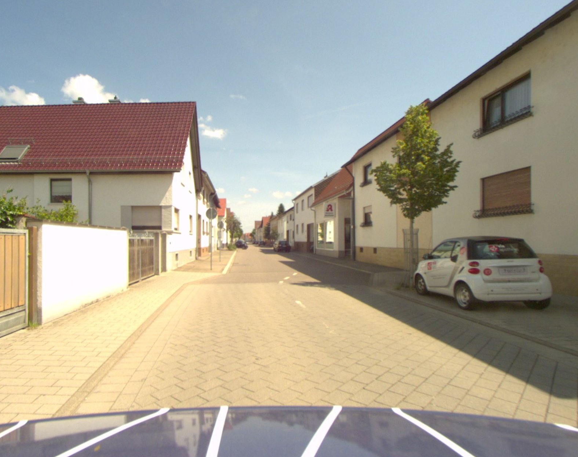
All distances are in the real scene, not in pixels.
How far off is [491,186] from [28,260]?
13.5m

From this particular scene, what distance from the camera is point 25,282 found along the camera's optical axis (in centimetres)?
481

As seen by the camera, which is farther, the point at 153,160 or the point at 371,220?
the point at 371,220

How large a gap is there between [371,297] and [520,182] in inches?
230

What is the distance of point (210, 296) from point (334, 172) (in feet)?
100

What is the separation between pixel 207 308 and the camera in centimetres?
774

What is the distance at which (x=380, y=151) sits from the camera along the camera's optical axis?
21072mm

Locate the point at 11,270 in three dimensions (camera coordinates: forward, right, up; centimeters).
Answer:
(453, -438, -66)

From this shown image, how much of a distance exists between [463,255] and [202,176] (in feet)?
63.2

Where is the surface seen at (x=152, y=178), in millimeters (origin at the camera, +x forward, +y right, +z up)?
(15579, -6804, 2466)

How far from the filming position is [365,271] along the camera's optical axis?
18083 mm

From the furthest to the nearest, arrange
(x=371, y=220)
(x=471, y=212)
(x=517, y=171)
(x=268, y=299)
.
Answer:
(x=371, y=220), (x=471, y=212), (x=517, y=171), (x=268, y=299)

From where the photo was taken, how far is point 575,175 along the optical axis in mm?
9851

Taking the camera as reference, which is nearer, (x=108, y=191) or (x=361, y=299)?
(x=361, y=299)

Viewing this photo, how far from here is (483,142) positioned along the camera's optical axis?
13004 mm

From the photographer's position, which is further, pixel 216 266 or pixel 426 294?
pixel 216 266

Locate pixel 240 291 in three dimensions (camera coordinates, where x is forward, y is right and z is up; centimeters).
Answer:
(996, -153, -189)

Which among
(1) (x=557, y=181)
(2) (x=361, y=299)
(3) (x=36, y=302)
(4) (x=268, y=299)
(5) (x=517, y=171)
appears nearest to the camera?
(3) (x=36, y=302)

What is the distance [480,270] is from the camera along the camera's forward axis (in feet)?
25.2

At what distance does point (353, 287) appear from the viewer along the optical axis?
11633 millimetres

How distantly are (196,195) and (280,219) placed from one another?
5613 cm

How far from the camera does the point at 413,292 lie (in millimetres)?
10636

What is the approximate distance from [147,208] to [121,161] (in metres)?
2.58
